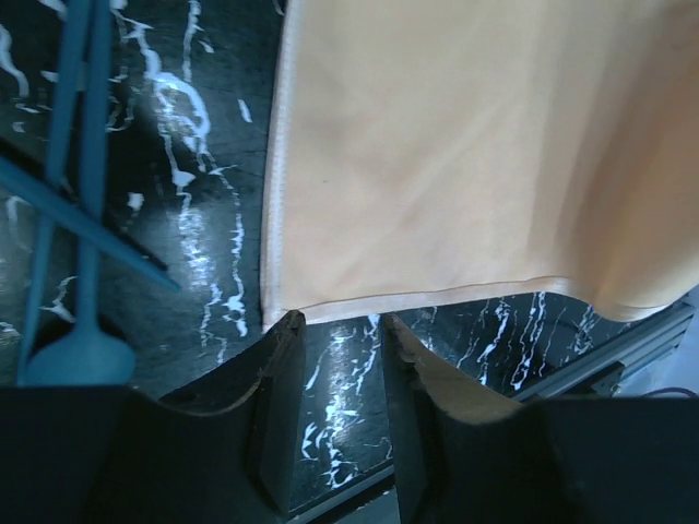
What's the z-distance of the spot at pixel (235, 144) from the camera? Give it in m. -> 0.187 meters
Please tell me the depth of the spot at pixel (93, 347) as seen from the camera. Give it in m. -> 0.177 meters
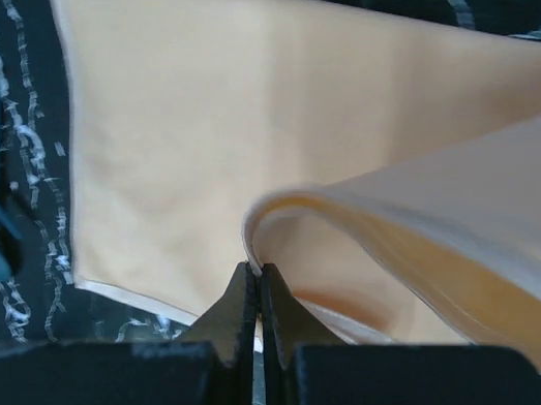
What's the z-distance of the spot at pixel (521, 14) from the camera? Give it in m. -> 0.207 meters
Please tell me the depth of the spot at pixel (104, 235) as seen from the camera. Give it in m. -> 0.310 meters
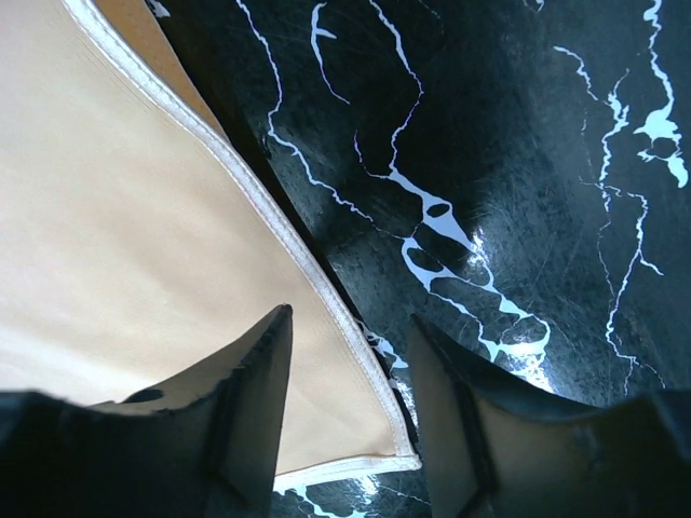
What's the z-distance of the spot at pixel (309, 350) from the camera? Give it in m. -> 0.181 meters
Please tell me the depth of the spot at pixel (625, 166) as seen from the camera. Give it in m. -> 0.127 meters
